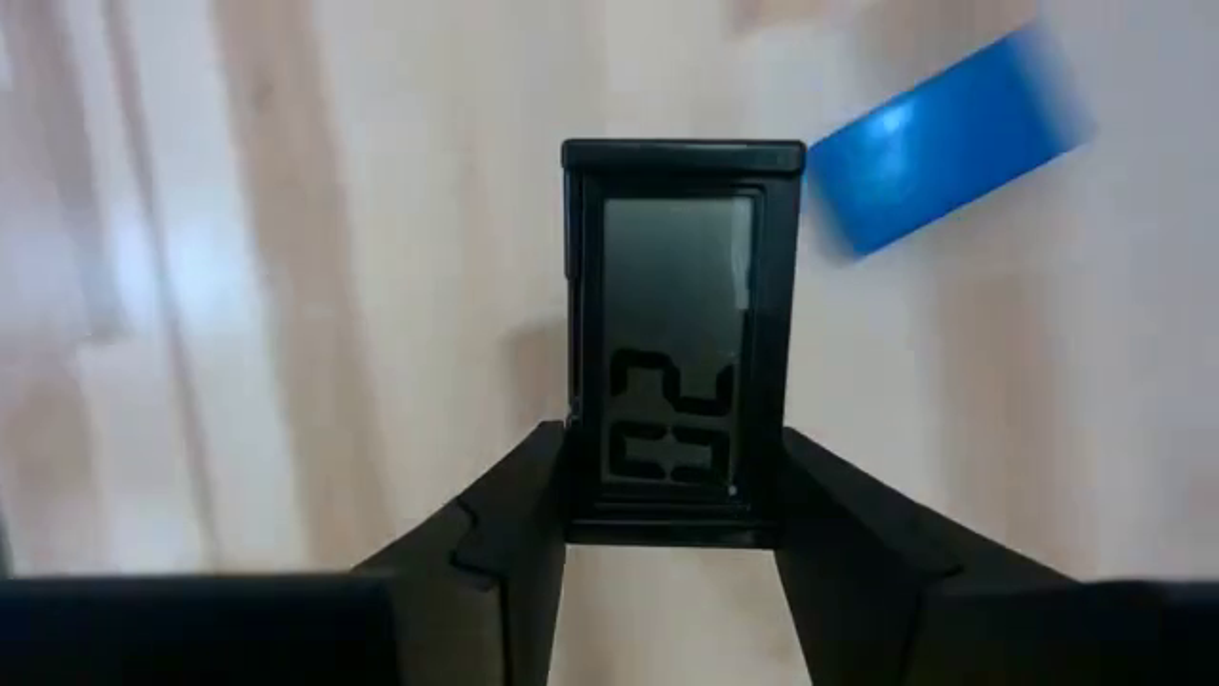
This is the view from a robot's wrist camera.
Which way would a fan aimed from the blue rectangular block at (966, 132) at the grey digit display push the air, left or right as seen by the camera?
Left

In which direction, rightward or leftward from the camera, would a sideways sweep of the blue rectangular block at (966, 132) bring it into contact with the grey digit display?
Leftward

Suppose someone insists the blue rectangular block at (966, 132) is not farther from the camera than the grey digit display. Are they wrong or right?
Wrong

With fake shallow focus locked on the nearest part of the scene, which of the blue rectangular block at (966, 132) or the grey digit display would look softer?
The blue rectangular block

